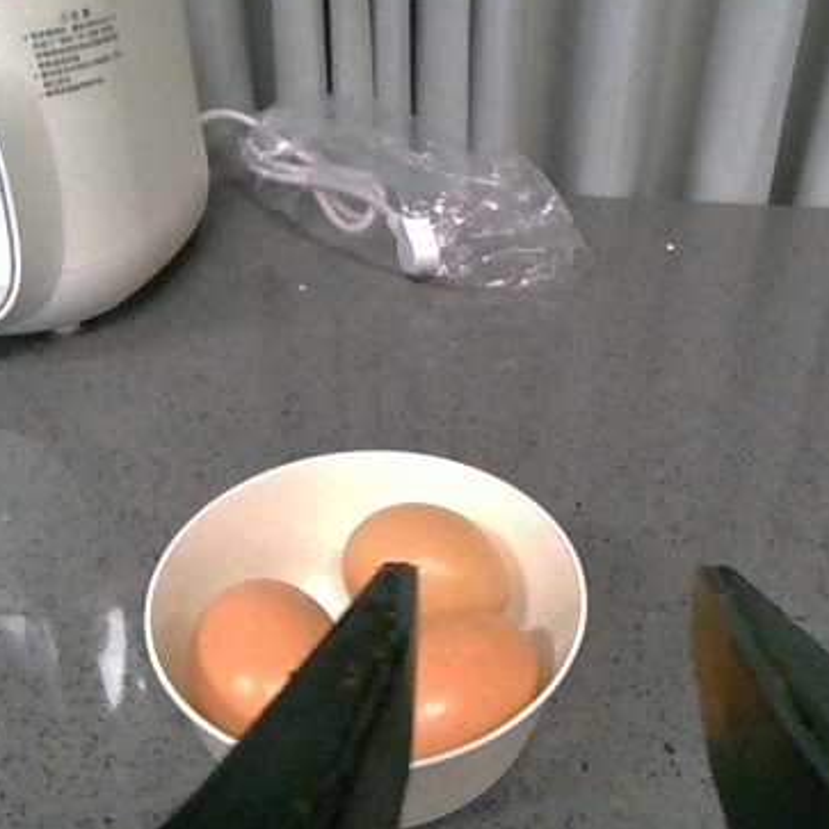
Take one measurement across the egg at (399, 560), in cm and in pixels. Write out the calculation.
Actual size ≈ 4.7 cm
Opposite edges: (343, 560), (501, 560)
Size in the image = 501 − 343 = 158 px
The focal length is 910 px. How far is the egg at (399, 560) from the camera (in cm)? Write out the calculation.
Distance from the camera = focal length × actual size ÷ size in the image = 910 × 4.7 ÷ 158 = 27.1 cm
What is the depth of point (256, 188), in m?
0.611
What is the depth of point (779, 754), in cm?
7.4
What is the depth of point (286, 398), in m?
0.413
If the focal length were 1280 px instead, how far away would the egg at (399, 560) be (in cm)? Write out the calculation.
Distance from the camera = focal length × actual size ÷ size in the image = 1280 × 4.7 ÷ 158 = 38.1 cm
